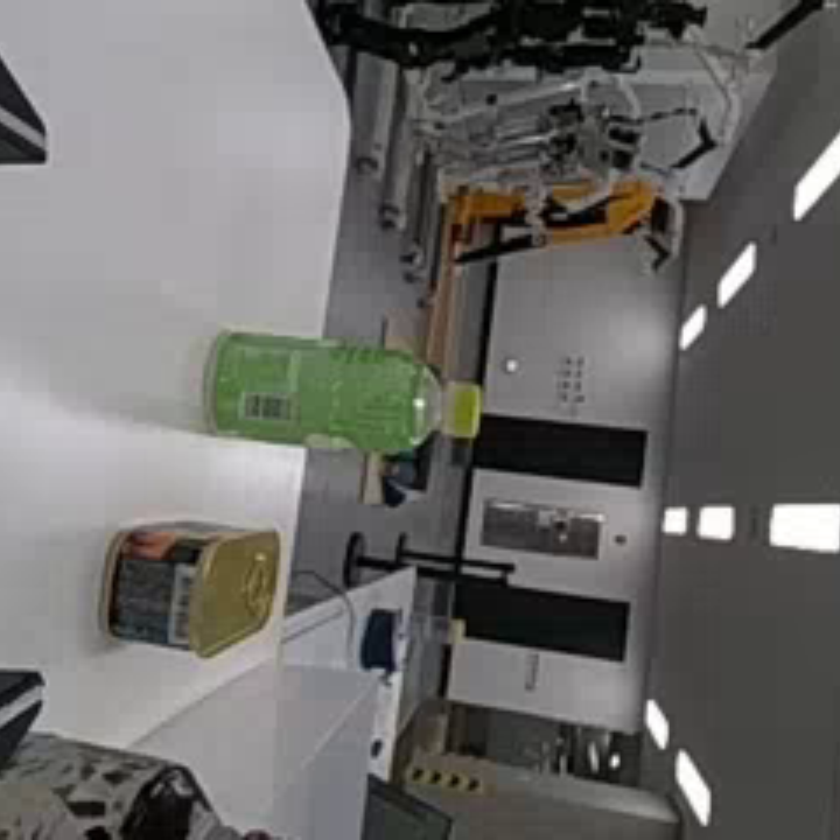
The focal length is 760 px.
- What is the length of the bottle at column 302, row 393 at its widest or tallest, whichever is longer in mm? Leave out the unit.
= 152
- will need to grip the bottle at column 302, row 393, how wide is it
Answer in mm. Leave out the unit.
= 56
